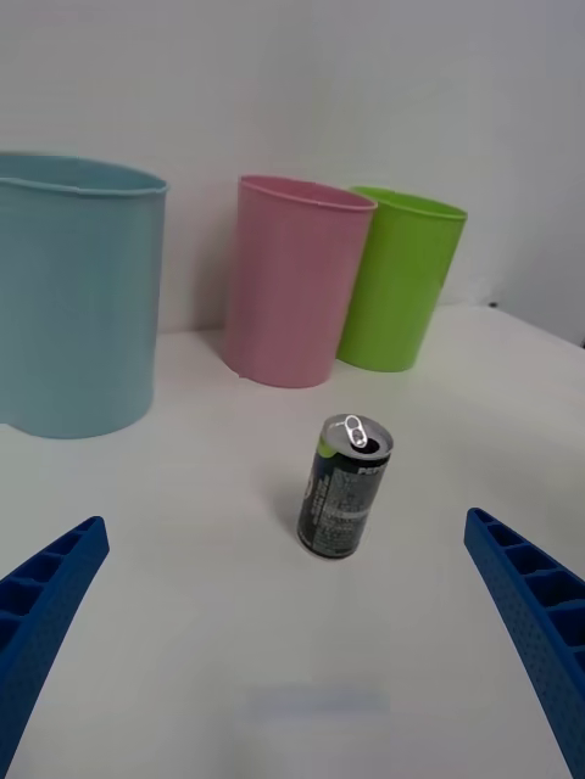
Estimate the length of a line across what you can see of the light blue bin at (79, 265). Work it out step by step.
Actual span: about 26.7 cm
Edge pixels: (83, 160), (83, 436)
Span in pixels = 436 - 160 = 276 px
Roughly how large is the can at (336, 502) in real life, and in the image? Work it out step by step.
Actual span: about 11.2 cm
Edge pixels: (319, 554), (364, 417)
Span in pixels = sqrt((364 - 319)^2 + (554 - 417)^2) = 144 px
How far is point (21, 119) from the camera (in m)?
0.47
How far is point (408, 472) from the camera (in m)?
0.48
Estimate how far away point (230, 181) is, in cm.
60.4
